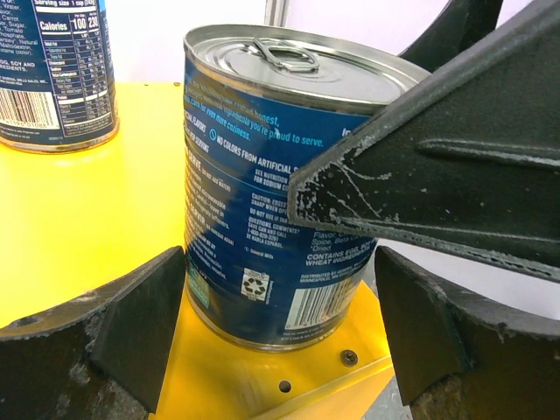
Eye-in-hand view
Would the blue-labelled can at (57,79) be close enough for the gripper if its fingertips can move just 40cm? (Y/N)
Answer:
Y
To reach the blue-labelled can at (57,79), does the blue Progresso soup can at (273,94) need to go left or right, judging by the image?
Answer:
left
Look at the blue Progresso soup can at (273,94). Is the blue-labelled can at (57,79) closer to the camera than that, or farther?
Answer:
farther
